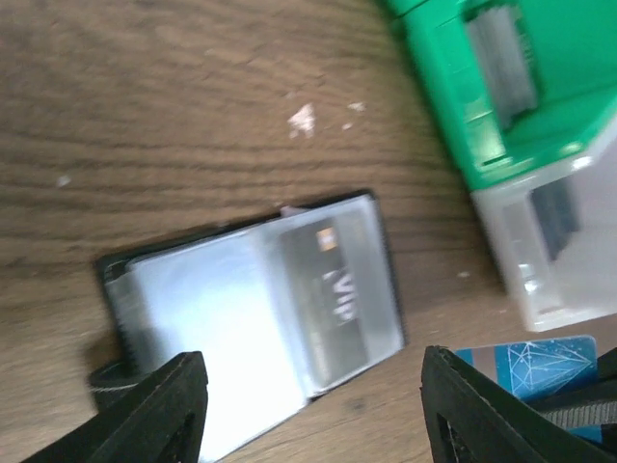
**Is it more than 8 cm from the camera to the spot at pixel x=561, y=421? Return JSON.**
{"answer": true}

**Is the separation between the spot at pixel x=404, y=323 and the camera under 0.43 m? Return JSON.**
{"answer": true}

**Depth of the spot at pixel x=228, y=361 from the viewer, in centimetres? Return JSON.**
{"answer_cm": 17.4}

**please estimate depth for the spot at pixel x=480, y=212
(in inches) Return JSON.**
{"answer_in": 10.7}

